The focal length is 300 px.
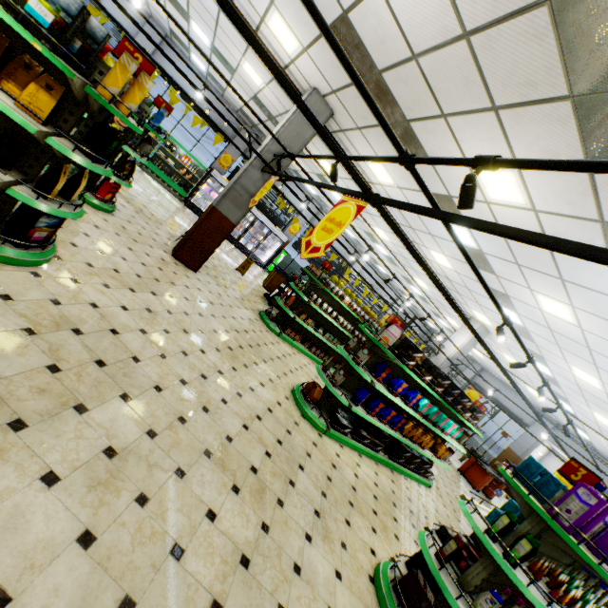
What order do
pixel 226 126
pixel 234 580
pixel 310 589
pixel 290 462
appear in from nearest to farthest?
pixel 234 580, pixel 310 589, pixel 290 462, pixel 226 126

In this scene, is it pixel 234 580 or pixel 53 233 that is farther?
pixel 53 233

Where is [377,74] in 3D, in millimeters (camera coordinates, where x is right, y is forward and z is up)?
(1164, 4805, 3626)

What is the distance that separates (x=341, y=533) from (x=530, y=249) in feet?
18.2

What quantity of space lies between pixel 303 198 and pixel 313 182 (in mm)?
14359

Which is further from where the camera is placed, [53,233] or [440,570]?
[53,233]

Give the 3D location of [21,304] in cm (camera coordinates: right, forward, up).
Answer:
(-265, 285, 0)

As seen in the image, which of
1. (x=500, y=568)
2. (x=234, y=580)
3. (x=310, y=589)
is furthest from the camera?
(x=500, y=568)

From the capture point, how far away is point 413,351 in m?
5.68

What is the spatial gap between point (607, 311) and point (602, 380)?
3.86m

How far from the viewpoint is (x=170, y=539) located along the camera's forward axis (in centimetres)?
219

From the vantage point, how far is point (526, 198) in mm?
4516

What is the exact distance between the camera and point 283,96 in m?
8.52

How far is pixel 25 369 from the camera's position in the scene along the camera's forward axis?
238 centimetres

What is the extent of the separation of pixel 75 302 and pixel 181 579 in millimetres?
2914

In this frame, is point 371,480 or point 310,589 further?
point 371,480

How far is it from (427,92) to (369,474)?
6.37 metres

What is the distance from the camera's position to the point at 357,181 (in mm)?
2604

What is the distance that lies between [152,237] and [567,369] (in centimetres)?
1205

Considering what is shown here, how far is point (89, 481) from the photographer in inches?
82.4

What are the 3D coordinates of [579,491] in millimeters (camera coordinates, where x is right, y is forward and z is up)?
(2529, 2795, -1725)

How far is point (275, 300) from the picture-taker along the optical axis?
11078 millimetres

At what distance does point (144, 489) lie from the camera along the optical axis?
2.33m
